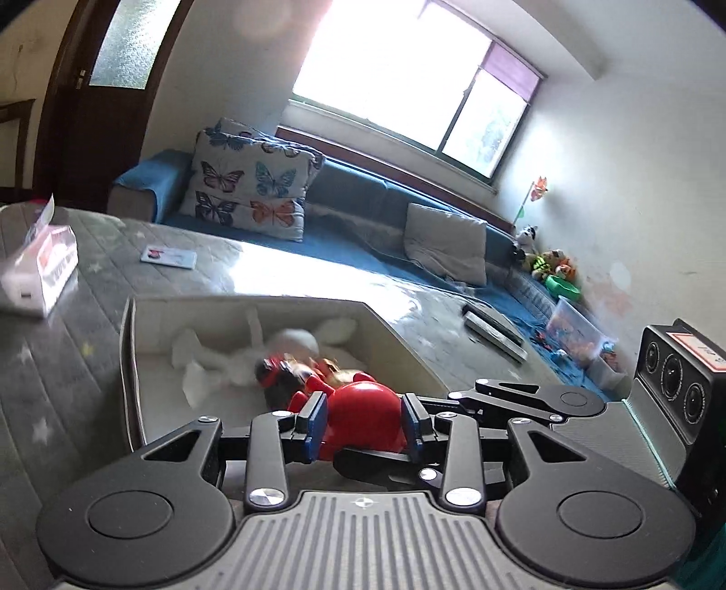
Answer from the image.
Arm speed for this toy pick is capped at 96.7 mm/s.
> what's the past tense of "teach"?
It's "taught".
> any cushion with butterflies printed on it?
Yes, on the sofa.
> Camera-to-card at pixel [168, 257] range?
Approximately 443 millimetres
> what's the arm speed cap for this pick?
The arm speed is capped at 96.7 mm/s.
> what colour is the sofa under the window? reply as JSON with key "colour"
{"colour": "blue"}
> Can you estimate how far the white plush doll at pixel [236, 359] is from pixel [529, 150]?
Approximately 3106 millimetres
> Depth to the red piggy toy at pixel [363, 420], please.
Approximately 157 millimetres
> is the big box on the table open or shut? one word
open
